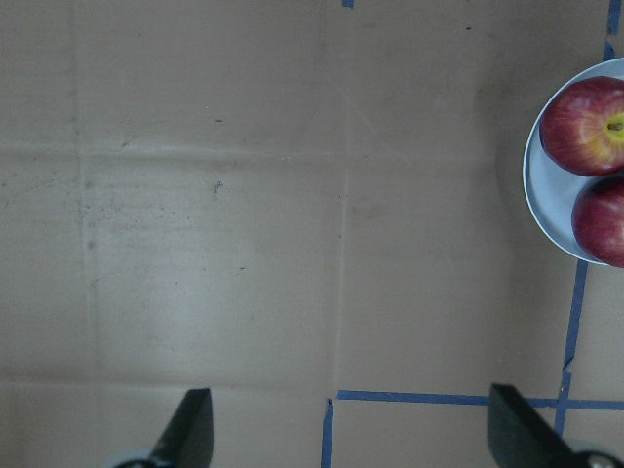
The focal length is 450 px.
For this photo, is point (594, 160) or point (131, 400) closer to the camera?
Point (594, 160)

Point (115, 191) — depth?
About 42.9 cm

Along the viewing direction, how far away is point (174, 412)?
About 46.4 cm

Depth of point (382, 445) from the viewer?
About 46.5 cm

Depth reading at point (272, 223)?
About 43.1 cm

how far is it point (115, 191) to point (174, 412)
About 23.2 cm

Can you tell how far point (414, 281) is from the camera?
About 43.8 cm

